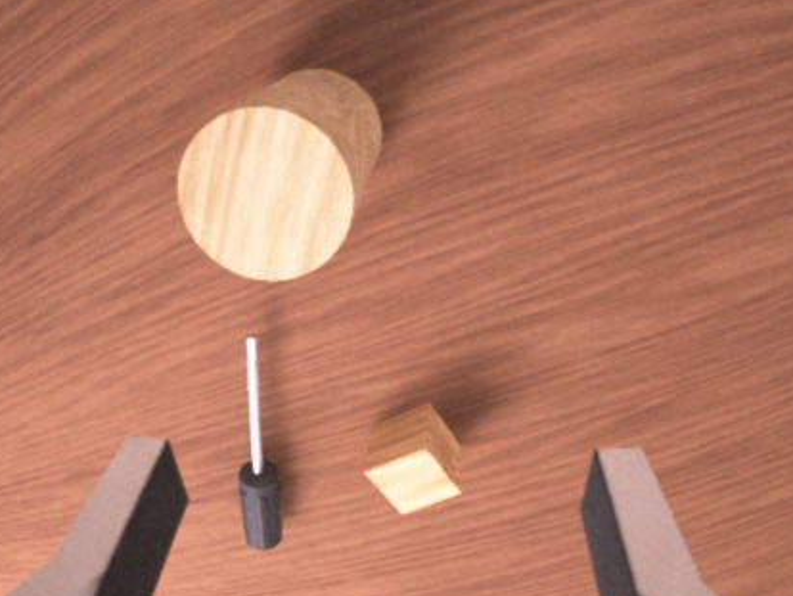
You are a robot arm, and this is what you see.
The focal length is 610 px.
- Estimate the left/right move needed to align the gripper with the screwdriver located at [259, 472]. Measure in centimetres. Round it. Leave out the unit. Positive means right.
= -8
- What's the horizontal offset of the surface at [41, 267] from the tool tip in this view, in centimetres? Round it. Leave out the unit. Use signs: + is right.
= -18
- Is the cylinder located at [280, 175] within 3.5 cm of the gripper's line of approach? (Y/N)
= N
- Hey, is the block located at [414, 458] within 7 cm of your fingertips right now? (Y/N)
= N
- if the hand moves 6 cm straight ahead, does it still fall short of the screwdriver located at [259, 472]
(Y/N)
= Y
